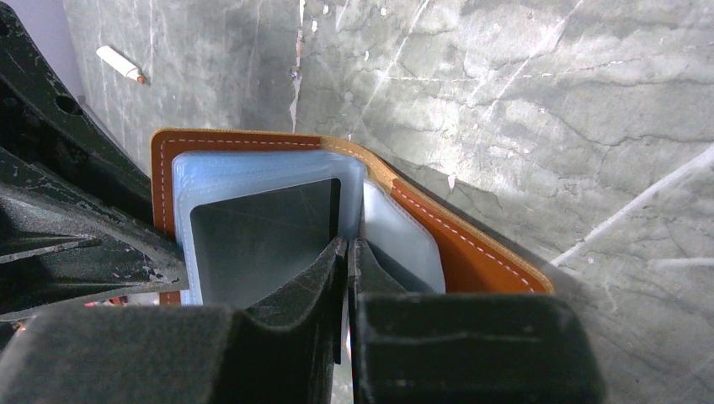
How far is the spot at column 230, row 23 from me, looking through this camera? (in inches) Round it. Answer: Its depth is about 7 in.
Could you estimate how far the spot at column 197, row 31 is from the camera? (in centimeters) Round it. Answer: 21 cm or so.
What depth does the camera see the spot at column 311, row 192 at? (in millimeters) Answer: It's about 129 mm away.
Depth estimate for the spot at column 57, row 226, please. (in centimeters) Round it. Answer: Around 12 cm.
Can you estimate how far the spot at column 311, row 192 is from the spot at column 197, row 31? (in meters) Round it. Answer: I get 0.15 m.
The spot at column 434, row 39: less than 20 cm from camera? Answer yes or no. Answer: yes
